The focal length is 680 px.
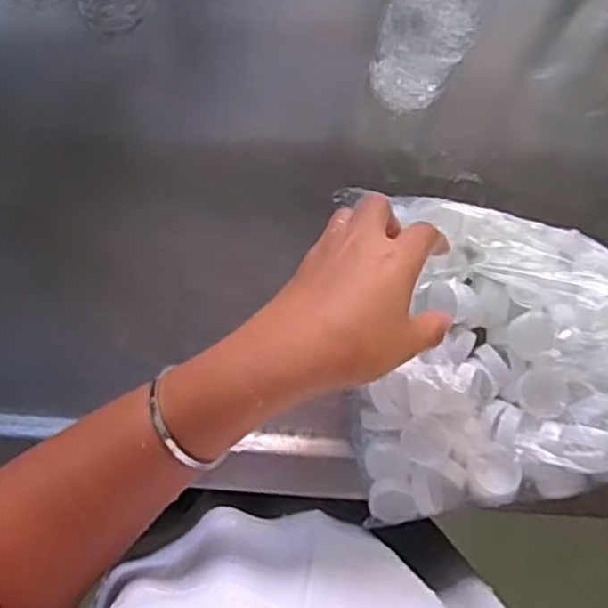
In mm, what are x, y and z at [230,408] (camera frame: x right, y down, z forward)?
(-36, 48, 336)

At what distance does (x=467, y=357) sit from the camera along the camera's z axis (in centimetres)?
49.2

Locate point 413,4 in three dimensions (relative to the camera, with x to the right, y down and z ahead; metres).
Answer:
(0.076, -0.209, 0.455)

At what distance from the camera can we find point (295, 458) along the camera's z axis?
50.0 centimetres

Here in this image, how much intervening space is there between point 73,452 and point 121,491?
3.0cm

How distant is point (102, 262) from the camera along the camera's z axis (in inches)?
21.46

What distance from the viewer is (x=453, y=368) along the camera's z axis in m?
0.48

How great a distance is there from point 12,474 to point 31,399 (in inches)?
7.30

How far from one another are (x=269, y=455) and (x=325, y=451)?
0.04 m

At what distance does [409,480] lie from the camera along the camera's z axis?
1.562ft

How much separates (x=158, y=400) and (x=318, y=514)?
0.20 meters

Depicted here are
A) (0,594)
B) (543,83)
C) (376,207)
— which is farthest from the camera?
(543,83)

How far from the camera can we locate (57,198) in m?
0.54

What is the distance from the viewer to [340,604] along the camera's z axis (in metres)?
0.35

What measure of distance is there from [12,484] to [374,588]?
0.19 metres

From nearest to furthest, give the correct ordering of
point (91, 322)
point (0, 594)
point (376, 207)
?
point (0, 594) → point (376, 207) → point (91, 322)

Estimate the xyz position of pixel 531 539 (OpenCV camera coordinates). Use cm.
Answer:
(43.3, 43.9, 145.4)

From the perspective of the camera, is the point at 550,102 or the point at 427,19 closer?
the point at 427,19

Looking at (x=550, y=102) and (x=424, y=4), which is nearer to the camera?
(x=424, y=4)

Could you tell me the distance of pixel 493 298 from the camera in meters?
0.50

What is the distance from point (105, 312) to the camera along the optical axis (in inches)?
21.24

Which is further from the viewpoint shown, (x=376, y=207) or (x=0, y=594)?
(x=376, y=207)

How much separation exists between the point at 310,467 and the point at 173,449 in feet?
0.58
